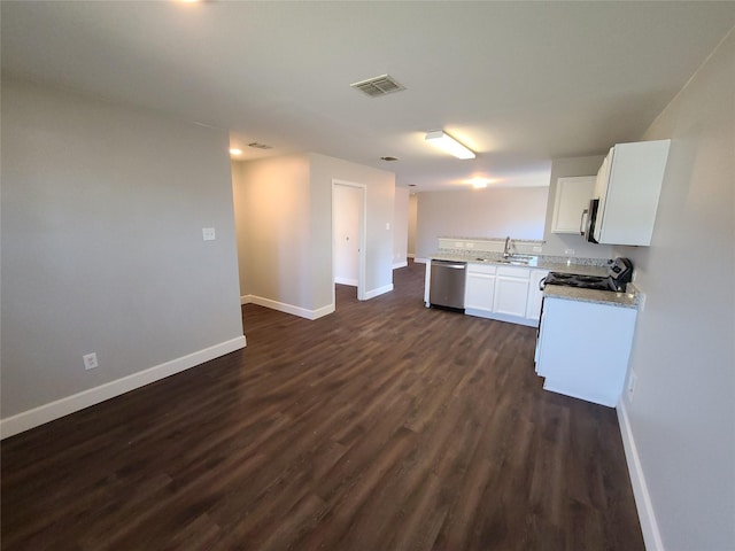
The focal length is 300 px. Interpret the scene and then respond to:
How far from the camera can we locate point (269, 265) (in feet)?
16.5

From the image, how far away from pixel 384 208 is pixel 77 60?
15.2 ft

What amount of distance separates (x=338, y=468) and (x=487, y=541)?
89 cm

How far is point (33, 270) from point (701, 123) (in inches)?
171

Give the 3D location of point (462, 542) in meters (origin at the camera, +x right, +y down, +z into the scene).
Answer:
(0.47, 1.32, 1.50)

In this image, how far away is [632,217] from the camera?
235 cm

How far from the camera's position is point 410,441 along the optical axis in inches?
85.9

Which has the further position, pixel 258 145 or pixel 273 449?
pixel 258 145

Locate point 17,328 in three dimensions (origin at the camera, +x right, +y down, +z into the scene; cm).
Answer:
(-249, 38, 217)

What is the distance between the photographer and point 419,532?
155cm

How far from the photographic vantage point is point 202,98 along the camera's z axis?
2.34m

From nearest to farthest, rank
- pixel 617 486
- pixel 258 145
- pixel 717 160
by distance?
pixel 717 160 < pixel 617 486 < pixel 258 145

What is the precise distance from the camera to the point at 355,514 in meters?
1.63

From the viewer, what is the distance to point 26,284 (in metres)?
2.18

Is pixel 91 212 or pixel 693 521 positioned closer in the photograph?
pixel 693 521

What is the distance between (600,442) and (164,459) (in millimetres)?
3031

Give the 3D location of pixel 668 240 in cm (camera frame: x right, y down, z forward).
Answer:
(191, -22, 193)

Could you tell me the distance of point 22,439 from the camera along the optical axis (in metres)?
2.15

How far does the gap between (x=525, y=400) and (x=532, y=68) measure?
2547 millimetres

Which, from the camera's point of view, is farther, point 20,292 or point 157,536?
point 20,292

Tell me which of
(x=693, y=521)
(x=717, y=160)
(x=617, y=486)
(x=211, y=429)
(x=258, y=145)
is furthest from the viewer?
(x=258, y=145)

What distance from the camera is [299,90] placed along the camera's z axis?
2.16m

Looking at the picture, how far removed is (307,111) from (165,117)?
1.35m
